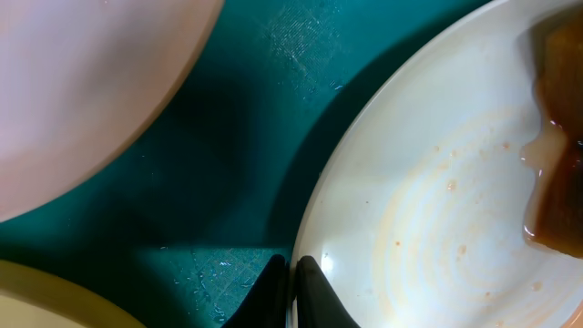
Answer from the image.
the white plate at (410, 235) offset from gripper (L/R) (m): right by 0.046
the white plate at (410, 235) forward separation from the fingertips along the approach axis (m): 0.020
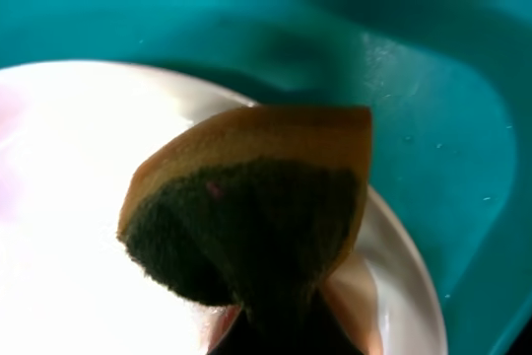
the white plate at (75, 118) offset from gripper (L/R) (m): left by 0.061
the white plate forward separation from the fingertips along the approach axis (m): 0.018
